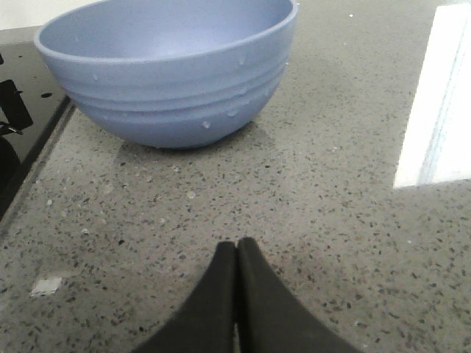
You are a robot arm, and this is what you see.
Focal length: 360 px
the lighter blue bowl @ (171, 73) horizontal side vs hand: left
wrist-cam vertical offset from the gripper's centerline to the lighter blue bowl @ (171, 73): 2 in up
